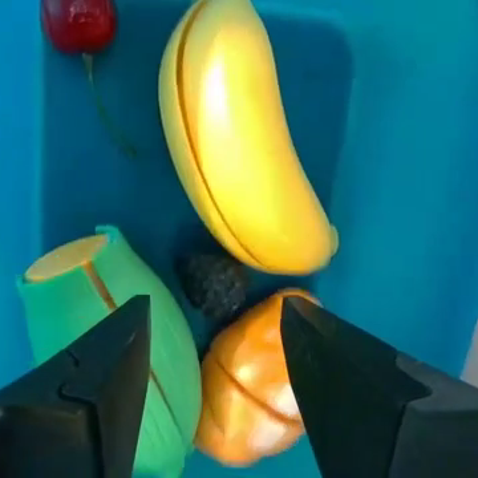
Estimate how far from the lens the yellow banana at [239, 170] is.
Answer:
123 millimeters.
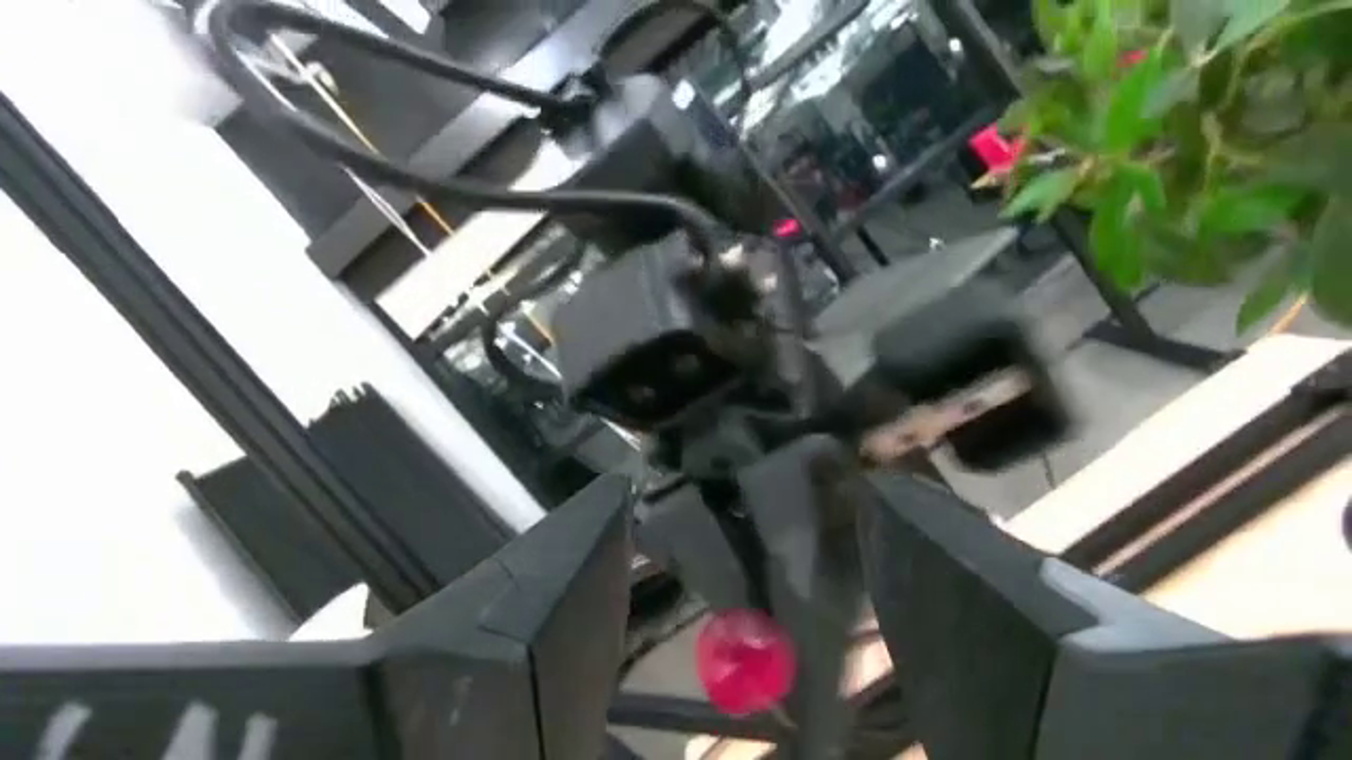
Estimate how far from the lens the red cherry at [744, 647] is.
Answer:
161 millimeters.
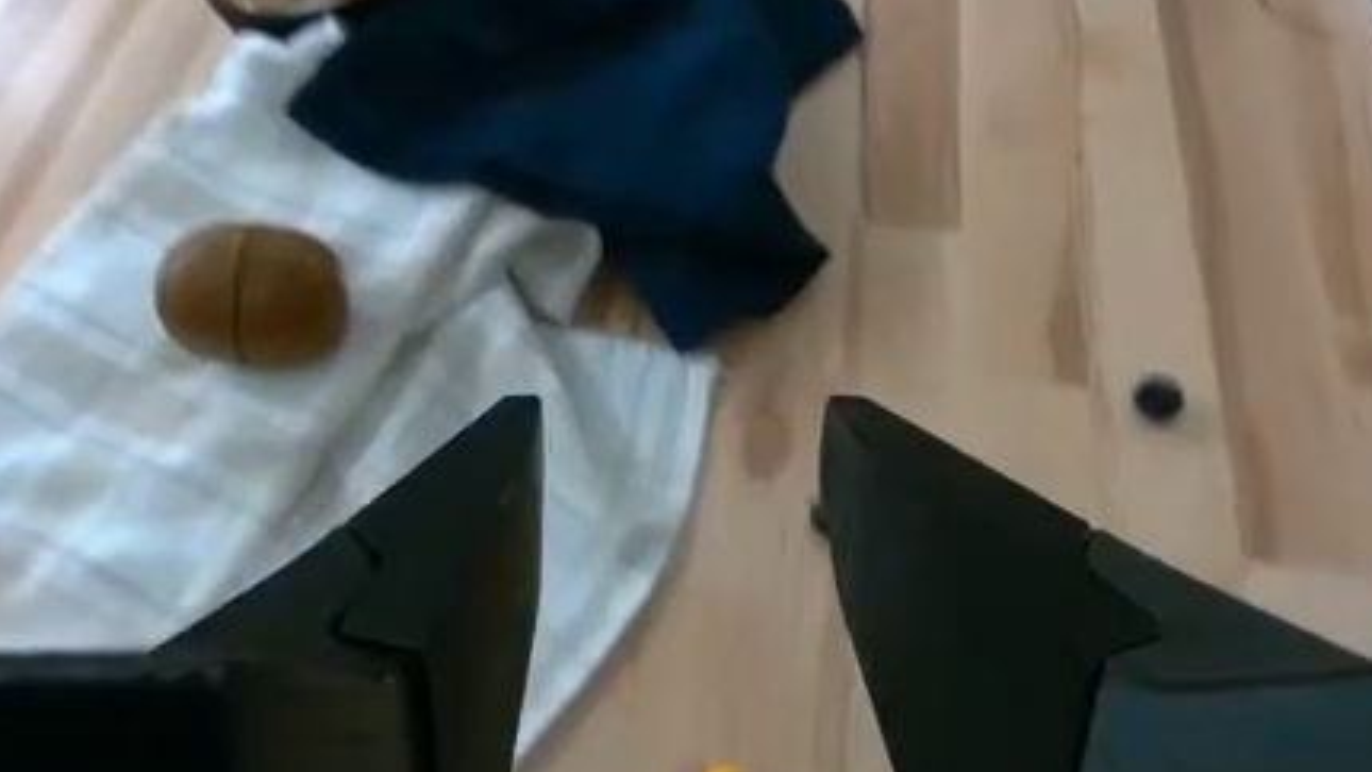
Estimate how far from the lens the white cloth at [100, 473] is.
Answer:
355 millimeters.
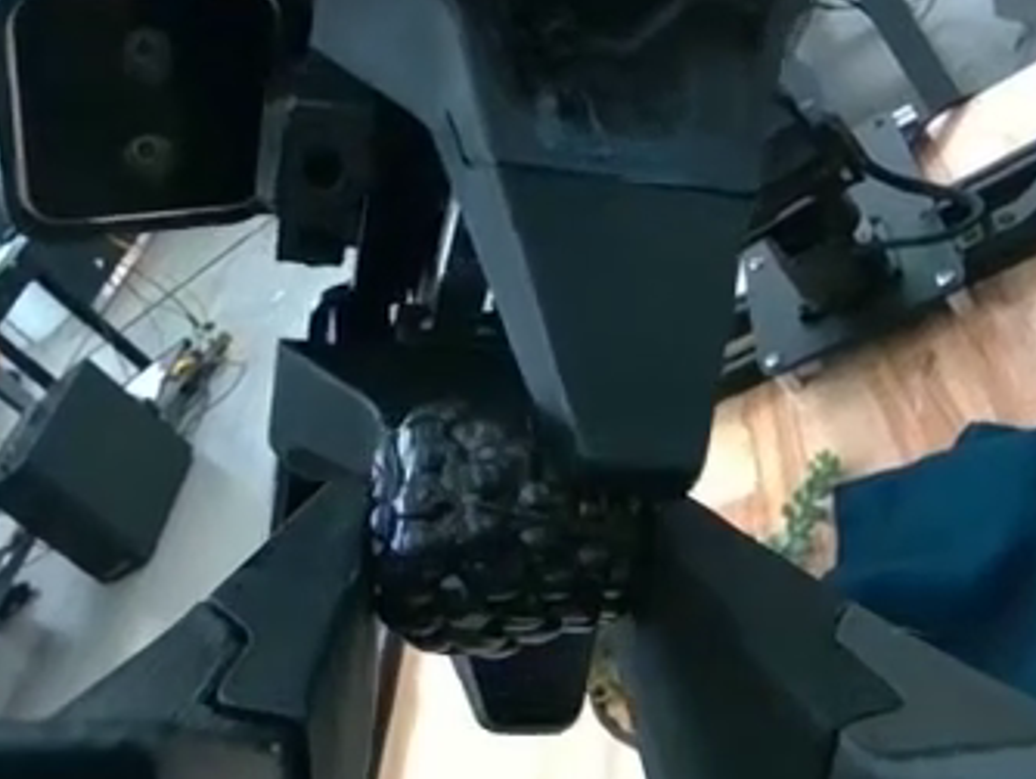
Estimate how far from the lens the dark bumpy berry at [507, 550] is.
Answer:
87 millimeters.
